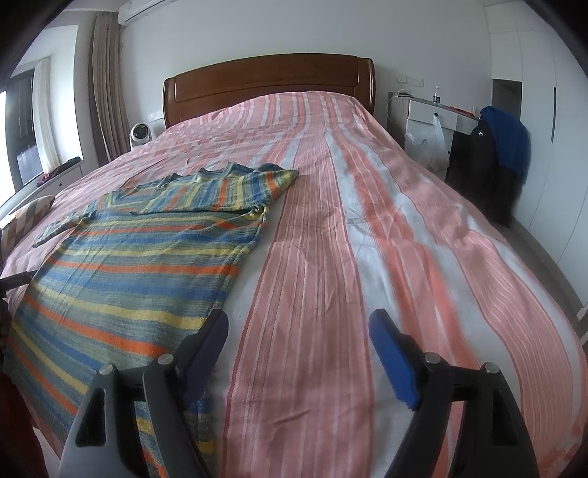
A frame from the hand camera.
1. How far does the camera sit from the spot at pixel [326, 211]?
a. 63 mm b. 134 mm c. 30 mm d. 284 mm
d.
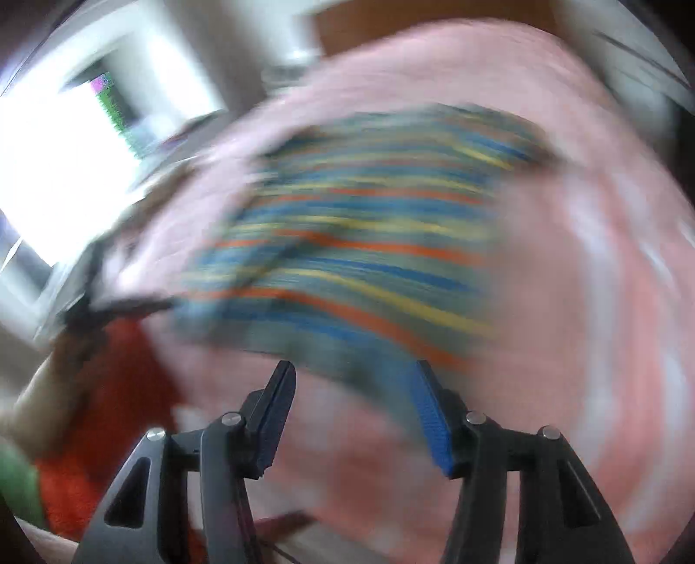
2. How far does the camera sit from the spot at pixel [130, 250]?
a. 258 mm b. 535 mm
b.
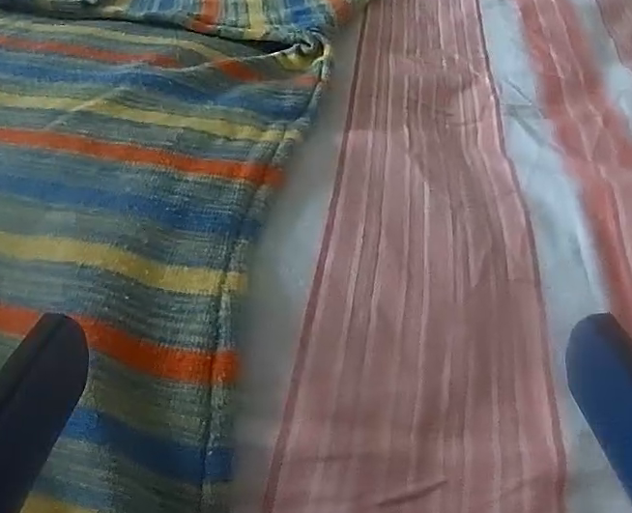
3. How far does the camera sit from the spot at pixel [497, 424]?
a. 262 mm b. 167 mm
b.
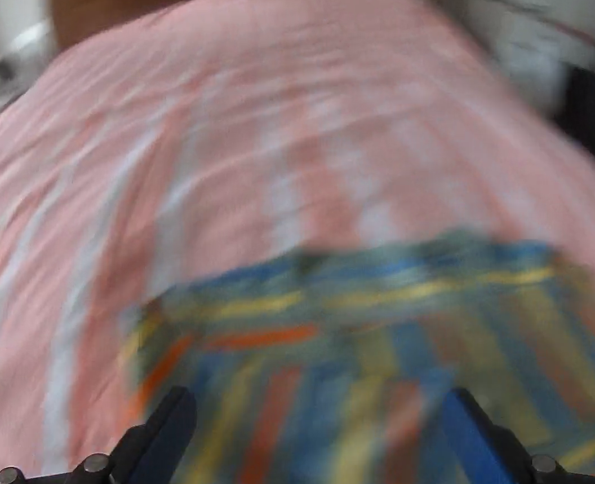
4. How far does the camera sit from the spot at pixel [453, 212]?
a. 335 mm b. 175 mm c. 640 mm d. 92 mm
a.
